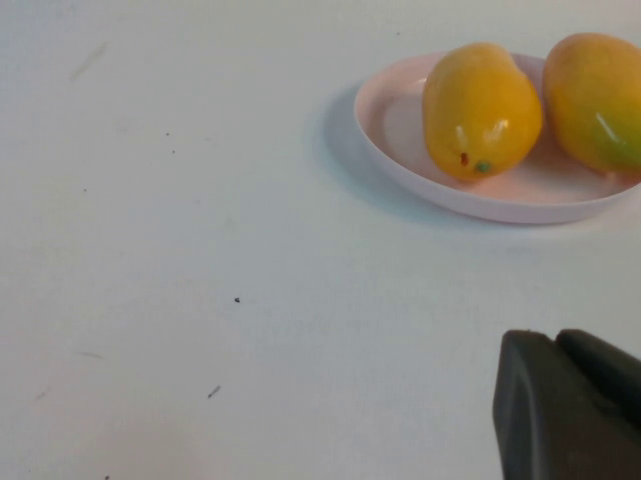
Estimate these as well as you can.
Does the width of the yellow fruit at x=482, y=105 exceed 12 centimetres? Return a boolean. false
